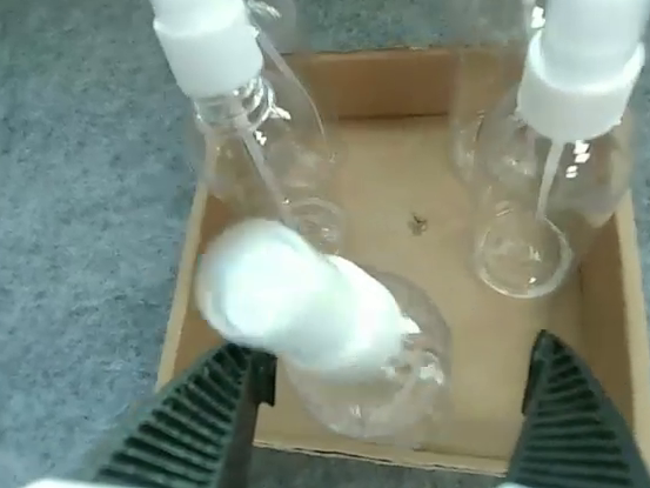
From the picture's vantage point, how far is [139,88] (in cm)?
29.1

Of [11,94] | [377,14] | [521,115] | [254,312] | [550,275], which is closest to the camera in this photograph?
[254,312]

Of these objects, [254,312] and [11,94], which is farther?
[11,94]

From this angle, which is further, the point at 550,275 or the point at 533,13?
the point at 550,275

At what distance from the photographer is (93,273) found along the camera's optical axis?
0.25m

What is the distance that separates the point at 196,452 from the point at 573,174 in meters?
0.11

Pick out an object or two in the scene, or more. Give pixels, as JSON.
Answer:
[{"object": "capped bottle", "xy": [367, 363]}]

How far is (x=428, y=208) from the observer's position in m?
0.23

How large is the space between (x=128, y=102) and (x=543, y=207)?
0.754 feet

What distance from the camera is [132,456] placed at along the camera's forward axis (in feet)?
0.25

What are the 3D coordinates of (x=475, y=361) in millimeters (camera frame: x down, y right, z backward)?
(44, 57, -201)

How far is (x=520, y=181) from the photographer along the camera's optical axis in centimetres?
14.0

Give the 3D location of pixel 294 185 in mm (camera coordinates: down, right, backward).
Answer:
(-20, -10, -181)

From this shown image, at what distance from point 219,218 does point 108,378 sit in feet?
0.28

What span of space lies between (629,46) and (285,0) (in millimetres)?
109

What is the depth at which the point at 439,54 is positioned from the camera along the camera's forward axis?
0.692ft

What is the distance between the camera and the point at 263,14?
6.62 inches

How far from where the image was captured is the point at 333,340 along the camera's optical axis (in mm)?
87
